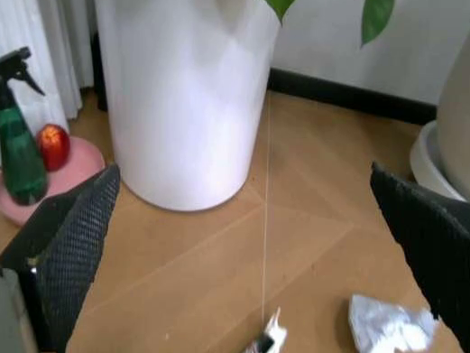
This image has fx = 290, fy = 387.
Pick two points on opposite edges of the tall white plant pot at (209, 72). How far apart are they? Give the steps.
True size ≈ 32.8 cm
Edges: (106, 85), (269, 65)
Apparent size = √((269 − 106)² + (85 − 65)²) = 164 px
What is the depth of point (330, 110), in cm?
100.8
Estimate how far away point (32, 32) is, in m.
0.580
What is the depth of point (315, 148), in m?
0.859
